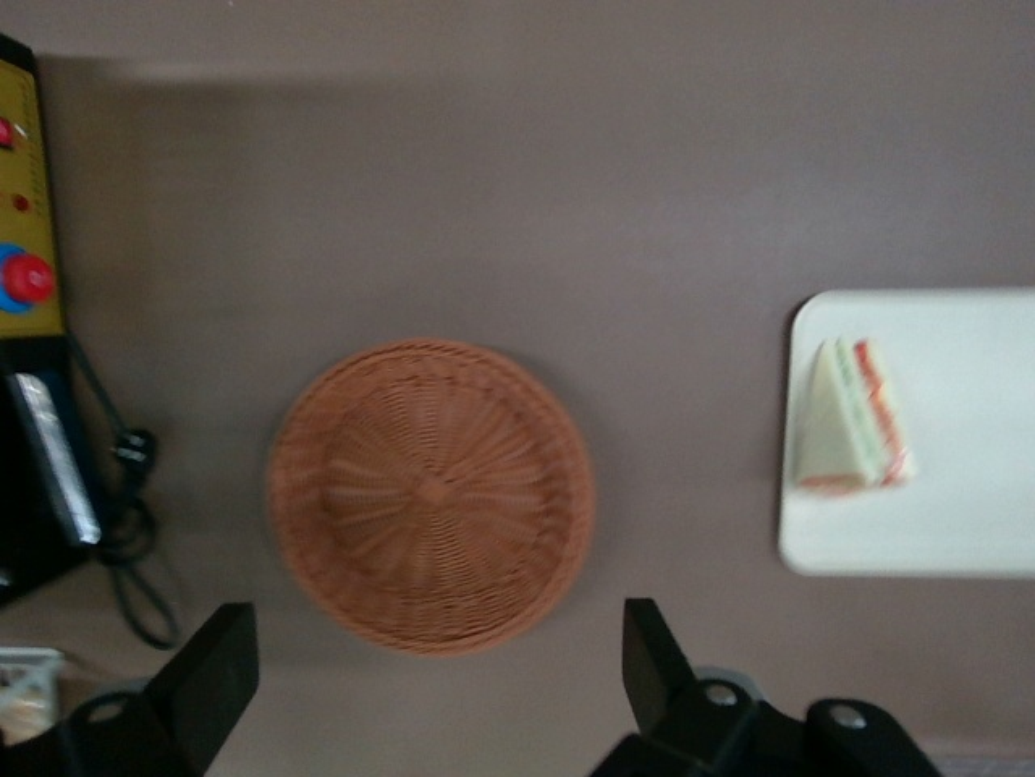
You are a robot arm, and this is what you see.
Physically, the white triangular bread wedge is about 13.4 centimetres in length.
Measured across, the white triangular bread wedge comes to 8.6 centimetres.
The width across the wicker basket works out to 29.1 centimetres.
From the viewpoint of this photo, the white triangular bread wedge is 56.9 centimetres away.
